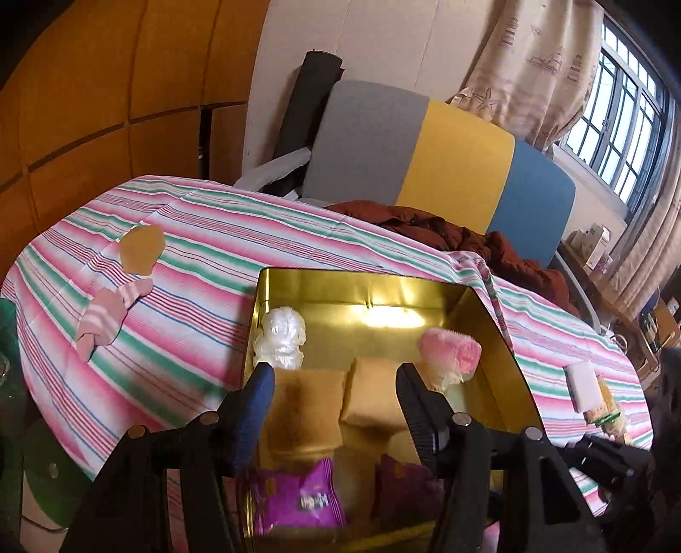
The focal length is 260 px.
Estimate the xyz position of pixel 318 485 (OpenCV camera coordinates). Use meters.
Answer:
(-0.011, 0.129, 0.146)

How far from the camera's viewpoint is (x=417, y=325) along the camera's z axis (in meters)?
0.324

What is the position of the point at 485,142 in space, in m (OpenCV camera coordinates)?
(0.567, -0.580, 0.732)

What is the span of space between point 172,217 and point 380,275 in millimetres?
387

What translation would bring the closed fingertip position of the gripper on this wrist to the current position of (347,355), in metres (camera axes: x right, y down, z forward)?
(0.013, 0.026, 0.140)

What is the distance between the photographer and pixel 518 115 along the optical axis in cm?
70.3

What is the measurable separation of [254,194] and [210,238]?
0.613ft

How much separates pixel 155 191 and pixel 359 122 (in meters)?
0.743

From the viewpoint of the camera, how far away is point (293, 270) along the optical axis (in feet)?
0.913

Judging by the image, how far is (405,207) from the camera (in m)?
0.694

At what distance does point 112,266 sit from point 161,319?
0.151m

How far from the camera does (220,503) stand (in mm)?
39

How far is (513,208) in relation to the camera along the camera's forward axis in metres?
0.804

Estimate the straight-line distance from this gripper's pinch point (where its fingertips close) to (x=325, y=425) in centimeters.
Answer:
8.0

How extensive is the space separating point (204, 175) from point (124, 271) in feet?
3.150

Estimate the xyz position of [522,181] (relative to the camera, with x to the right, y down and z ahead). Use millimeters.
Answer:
(733, -452, 748)

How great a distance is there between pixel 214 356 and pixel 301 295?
0.397 ft

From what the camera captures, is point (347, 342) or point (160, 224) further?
point (160, 224)

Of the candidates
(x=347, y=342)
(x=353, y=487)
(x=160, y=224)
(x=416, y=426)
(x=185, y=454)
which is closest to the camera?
(x=185, y=454)

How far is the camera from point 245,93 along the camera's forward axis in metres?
0.973

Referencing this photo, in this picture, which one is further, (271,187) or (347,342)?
(271,187)

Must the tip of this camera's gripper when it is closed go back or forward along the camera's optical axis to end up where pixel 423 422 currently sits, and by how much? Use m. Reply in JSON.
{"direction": "back", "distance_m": 0.058}

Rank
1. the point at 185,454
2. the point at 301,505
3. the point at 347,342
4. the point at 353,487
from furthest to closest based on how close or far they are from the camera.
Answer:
the point at 347,342 → the point at 353,487 → the point at 301,505 → the point at 185,454

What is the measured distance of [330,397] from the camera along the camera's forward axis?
193 mm

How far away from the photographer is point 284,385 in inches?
7.68

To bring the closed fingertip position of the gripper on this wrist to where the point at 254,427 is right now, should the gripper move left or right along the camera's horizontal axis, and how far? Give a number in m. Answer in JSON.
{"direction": "left", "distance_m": 0.026}

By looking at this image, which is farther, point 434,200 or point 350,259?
point 434,200
